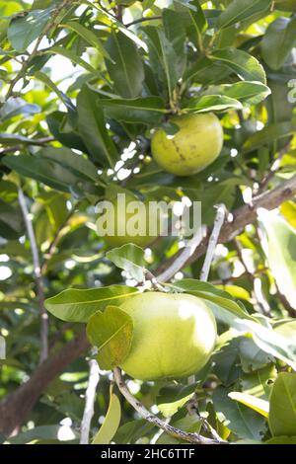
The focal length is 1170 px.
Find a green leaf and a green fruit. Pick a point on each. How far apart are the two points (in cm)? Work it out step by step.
Green leaf: at (87, 301), depth ≈ 106.9 cm
Green fruit: at (169, 336), depth ≈ 102.7 cm
Difference across the image ≈ 7.9 cm
Depth difference = 106.9 − 102.7 = 4.2 cm
Straight-line distance = √(difference across the image² + depth difference²) = √(7.9² + 4.2²) = 8.9 cm
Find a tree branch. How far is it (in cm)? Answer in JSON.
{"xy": [37, 278], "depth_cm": 151.9}
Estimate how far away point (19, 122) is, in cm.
153.3
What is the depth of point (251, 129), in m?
1.485
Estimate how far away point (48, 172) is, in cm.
134.9
